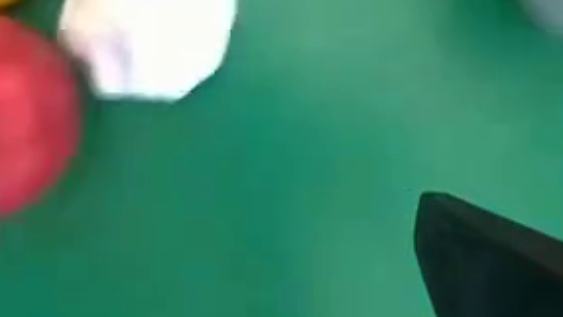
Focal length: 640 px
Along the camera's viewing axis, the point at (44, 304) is 24.8 cm out.
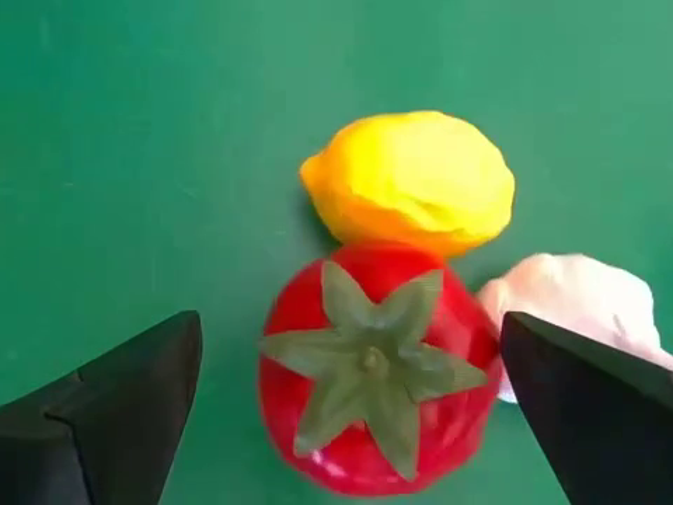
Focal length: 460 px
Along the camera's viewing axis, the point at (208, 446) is 15.6 cm out.
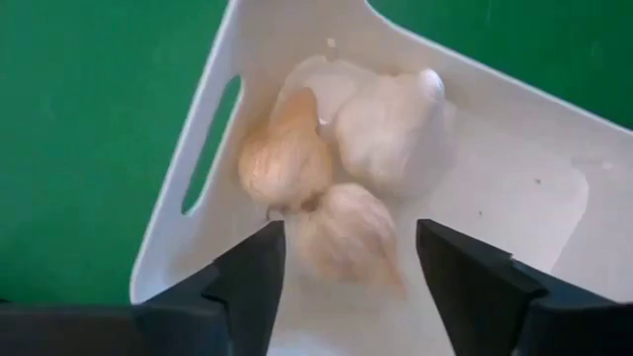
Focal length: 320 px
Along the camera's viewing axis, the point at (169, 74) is 18.0 cm out.
